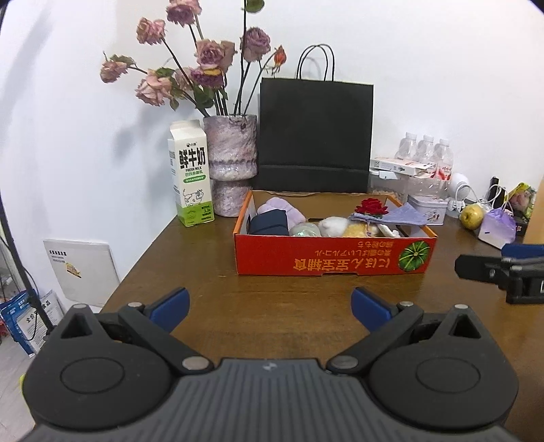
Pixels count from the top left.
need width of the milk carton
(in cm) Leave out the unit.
8.0
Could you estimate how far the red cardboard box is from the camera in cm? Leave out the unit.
36.8
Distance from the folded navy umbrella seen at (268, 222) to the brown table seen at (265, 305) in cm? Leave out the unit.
16.9
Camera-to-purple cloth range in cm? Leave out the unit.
43.9
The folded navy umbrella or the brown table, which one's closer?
brown table
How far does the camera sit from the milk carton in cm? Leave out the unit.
51.9
